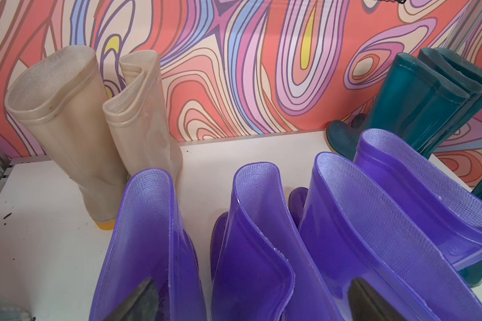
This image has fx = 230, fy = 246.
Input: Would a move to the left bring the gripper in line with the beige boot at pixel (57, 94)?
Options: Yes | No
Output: Yes
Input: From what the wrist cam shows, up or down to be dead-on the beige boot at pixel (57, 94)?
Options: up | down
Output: up
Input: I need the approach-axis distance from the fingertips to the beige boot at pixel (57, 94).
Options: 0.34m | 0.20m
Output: 0.20m
